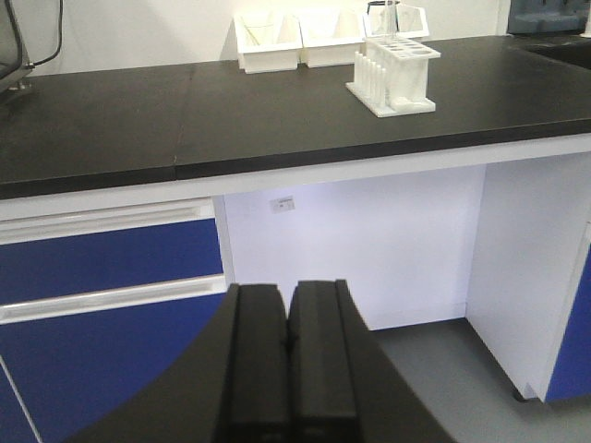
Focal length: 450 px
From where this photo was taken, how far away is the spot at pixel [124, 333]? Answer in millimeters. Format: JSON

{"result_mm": 765}

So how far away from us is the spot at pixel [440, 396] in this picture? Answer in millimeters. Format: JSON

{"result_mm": 1138}

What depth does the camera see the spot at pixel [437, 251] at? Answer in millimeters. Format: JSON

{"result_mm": 1249}

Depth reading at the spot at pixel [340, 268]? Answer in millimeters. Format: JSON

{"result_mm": 1230}

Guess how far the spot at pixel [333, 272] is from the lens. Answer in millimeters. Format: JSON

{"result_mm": 1238}

